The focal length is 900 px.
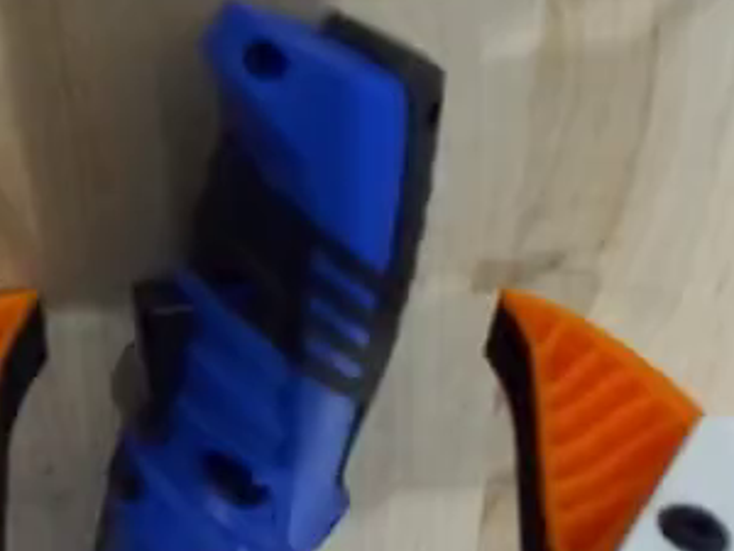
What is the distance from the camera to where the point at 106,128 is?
0.578 feet

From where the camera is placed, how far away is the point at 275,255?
15.9 centimetres

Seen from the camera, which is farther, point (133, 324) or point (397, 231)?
point (133, 324)

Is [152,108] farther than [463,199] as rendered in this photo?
No

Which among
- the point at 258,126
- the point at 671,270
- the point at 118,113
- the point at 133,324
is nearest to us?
the point at 258,126

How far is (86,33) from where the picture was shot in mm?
166

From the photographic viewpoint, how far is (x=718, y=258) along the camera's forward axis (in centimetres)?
24.0

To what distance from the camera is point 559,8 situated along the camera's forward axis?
7.57 inches

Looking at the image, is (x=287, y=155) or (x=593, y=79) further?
(x=593, y=79)

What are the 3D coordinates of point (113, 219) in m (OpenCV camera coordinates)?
(-0.054, -0.012, 0.187)

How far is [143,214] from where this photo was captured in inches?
7.40

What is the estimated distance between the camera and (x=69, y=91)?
0.559 ft

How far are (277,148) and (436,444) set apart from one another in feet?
0.404

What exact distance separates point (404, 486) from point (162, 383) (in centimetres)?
10.1

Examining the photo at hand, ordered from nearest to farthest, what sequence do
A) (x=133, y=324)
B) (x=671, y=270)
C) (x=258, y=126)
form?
1. (x=258, y=126)
2. (x=133, y=324)
3. (x=671, y=270)

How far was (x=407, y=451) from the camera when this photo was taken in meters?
0.246

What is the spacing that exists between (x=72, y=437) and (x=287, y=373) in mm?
75

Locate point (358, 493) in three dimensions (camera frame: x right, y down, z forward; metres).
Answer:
(-0.003, 0.060, 0.248)

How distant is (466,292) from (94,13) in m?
0.109

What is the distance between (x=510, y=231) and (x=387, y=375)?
1.86 inches

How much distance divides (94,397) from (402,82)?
0.110 metres

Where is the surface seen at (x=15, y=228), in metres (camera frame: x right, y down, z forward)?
(-0.074, -0.010, 0.181)

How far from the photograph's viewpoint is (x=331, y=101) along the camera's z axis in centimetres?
14.6
